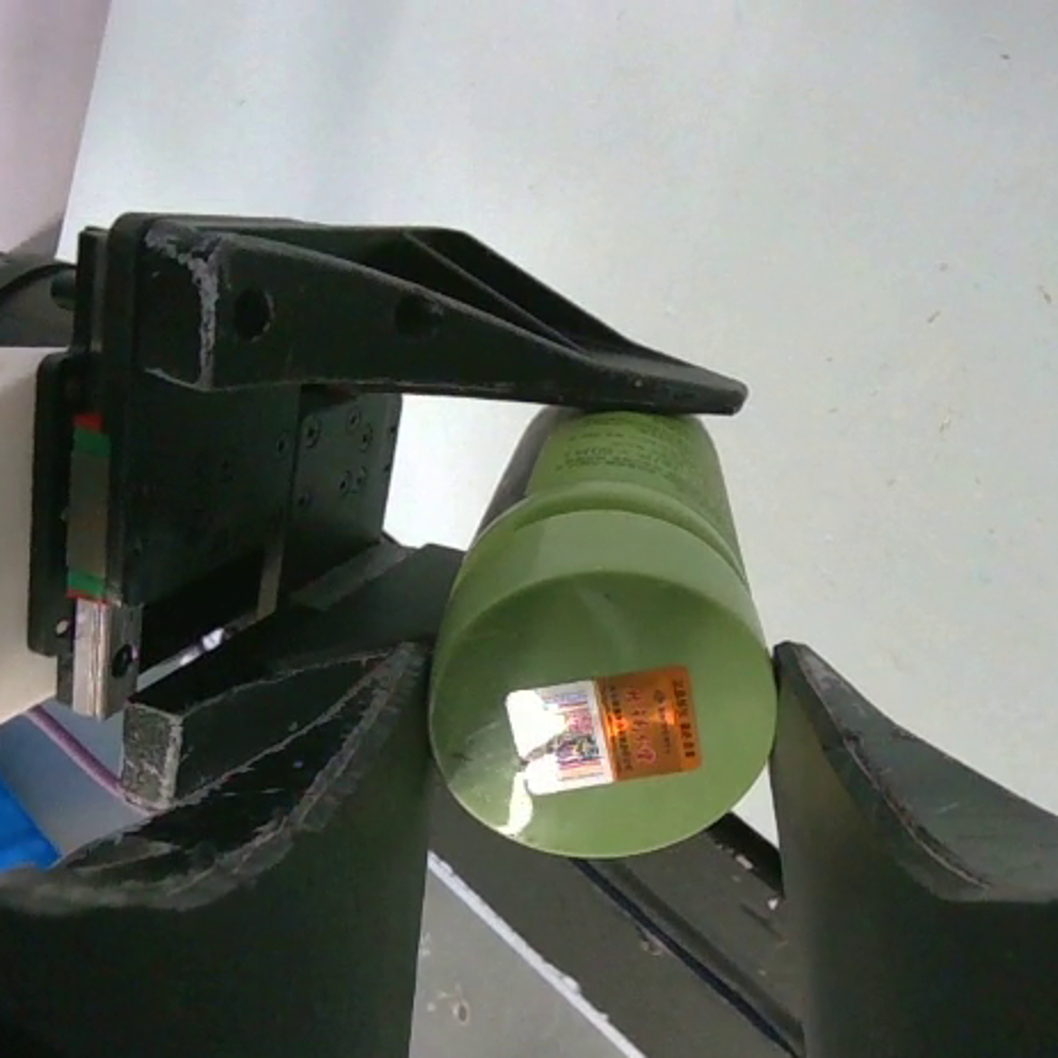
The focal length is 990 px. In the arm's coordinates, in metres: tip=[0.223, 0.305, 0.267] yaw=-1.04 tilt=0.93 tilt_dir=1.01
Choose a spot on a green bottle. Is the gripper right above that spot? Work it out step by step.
Green bottle: pixel (602, 672)
Where the gripper would land: (610, 665)
Error right in the image ~ 0.011 m
Error up in the image ~ 0.003 m
Image right, in the arm's axes = (cos(yaw), sin(yaw)) = (cos(-1.04), sin(-1.04)) = (0.506, -0.862)
Image up, in the arm's axes = (-sin(yaw), cos(yaw)) = (0.862, 0.506)
Move = error right * image right + error up * image up = 0.011 * (0.506, -0.862) + 0.003 * (0.862, 0.506) = (0.008, -0.008) m
New position = tip + move = (0.223, 0.305) + (0.008, -0.008) = (0.231, 0.297) m
Distance to move = sqrt(0.008**2 + (-0.008)**2) = 0.011 m
Lined up (within 0.02 m)? 0.011 < 0.02, so yes
